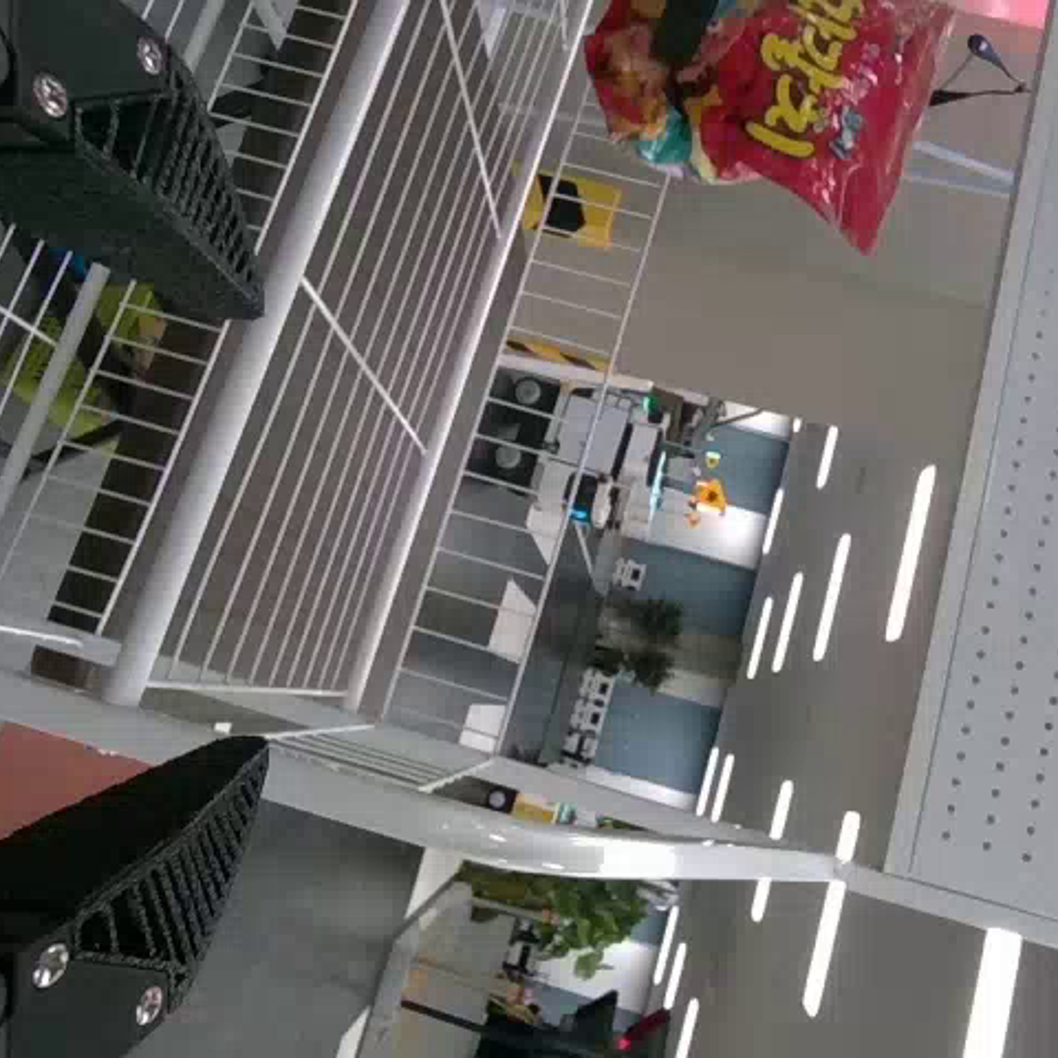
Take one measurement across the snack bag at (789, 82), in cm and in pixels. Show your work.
Physical size ≈ 12.3 cm
Edges: (722, 56), (913, 131)
Size in pixels = √((913 - 722)² + (131 - 56)²) = 205 px
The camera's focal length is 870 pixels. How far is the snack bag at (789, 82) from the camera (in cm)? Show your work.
Distance from the camera = focal length × physical size / size in pixels = 870 × 12.3 / 205 = 52.2 cm
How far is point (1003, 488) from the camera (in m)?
0.567
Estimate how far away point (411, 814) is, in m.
0.281
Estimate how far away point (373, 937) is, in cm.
503.0
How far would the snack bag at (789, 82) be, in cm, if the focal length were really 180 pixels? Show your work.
Distance from the camera = focal length × physical size / size in pixels = 180 × 12.3 / 205 = 10.8 cm
